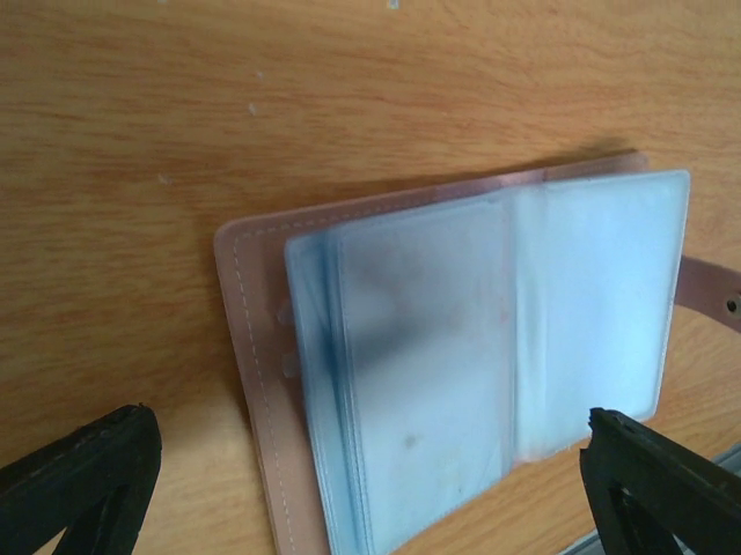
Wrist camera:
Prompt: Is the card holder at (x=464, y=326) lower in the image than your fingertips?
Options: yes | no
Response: no

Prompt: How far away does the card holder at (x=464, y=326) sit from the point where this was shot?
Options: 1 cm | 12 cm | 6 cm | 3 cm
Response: 12 cm

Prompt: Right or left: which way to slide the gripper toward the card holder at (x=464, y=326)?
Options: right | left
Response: right

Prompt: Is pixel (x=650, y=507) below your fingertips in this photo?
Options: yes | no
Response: yes

